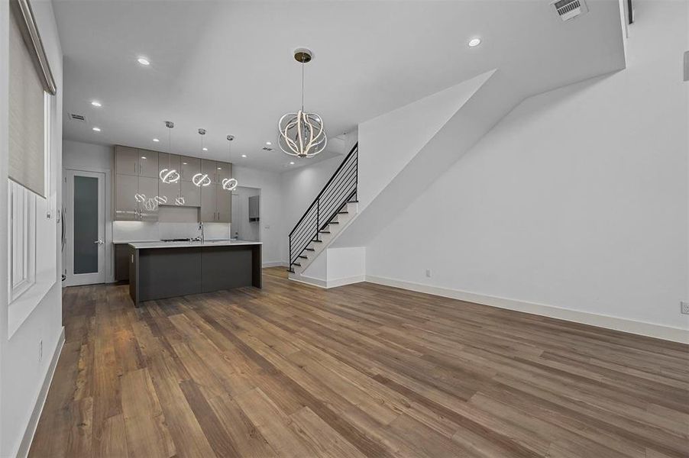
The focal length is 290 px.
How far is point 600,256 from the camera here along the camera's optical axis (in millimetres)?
3553

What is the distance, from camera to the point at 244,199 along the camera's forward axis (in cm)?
927

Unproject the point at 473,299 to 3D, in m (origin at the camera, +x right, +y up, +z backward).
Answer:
(2.12, -1.16, -4.70)

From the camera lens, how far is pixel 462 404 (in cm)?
200

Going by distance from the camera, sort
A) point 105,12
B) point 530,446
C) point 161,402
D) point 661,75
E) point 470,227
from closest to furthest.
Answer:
point 530,446 → point 161,402 → point 105,12 → point 661,75 → point 470,227

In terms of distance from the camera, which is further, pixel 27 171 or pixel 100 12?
pixel 100 12

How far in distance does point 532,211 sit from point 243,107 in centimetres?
459

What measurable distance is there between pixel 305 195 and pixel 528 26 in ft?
21.6

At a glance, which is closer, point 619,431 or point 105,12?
point 619,431

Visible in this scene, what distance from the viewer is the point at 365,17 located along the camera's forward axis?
8.50 ft

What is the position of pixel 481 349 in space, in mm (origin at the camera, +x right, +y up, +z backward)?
(1386, -1224, -2896)

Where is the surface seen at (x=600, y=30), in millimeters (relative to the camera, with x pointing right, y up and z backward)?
(2469, 1923, -2770)

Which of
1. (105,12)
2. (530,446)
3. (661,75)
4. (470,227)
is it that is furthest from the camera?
(470,227)

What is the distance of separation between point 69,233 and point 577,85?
9316 millimetres

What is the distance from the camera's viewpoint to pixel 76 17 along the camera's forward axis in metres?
2.62

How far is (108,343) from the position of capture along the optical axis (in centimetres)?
304

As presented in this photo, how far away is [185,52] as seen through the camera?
310 centimetres

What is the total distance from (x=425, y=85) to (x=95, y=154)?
711 cm

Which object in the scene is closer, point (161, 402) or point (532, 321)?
point (161, 402)

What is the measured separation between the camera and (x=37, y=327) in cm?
199

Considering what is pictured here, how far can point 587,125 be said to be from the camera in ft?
12.0

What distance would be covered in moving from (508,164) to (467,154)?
67cm

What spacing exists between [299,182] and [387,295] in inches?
195
